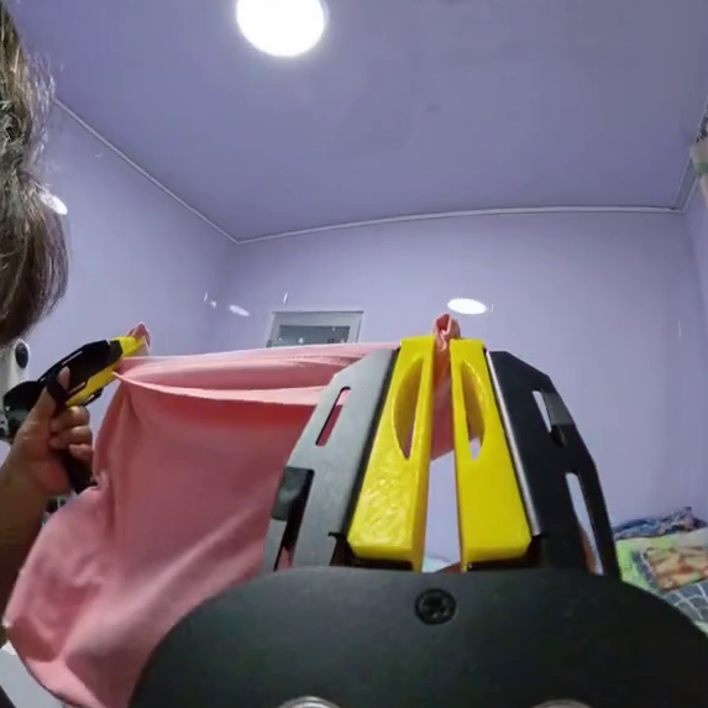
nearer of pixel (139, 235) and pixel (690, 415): pixel (690, 415)
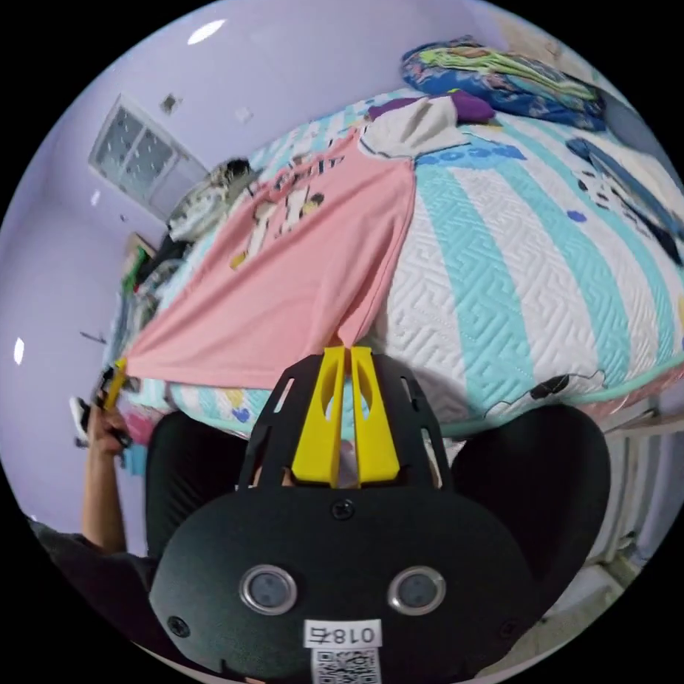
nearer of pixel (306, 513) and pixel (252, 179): pixel (306, 513)
